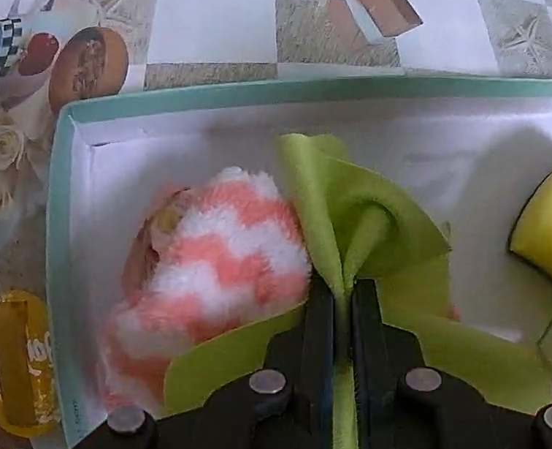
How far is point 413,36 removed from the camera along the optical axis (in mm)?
212

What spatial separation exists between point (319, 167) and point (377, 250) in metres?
0.029

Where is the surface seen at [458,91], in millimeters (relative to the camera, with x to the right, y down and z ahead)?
(81, -59, 182)

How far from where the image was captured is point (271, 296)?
0.117 metres

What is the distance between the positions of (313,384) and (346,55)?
167 millimetres

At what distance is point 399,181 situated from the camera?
0.602 feet

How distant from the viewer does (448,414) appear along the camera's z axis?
6.9 centimetres

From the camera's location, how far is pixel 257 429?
75 millimetres

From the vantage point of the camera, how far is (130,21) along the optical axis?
0.199 m

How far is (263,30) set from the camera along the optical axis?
204 millimetres

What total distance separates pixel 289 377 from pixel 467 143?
153 millimetres

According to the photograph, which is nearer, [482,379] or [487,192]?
[482,379]

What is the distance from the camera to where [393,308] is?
0.124 meters

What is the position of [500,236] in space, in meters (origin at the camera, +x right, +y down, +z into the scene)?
(0.098, 0.007, 0.181)

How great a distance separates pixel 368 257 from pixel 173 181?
3.36 inches

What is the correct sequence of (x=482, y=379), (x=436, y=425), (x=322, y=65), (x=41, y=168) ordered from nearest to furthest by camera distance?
(x=436, y=425), (x=482, y=379), (x=41, y=168), (x=322, y=65)

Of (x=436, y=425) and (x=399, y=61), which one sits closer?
(x=436, y=425)
